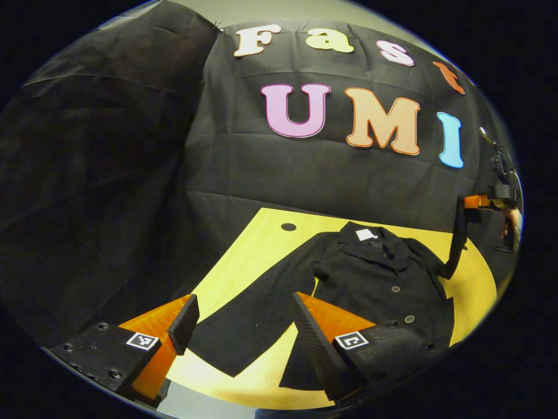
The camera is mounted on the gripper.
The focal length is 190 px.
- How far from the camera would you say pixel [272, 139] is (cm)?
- 80.0 cm
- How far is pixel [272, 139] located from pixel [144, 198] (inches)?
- 24.4 in
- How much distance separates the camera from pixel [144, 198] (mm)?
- 536 mm
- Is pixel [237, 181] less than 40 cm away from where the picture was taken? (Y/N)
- N
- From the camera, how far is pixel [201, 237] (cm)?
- 95.5 cm
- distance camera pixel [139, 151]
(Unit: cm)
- 47.1 cm
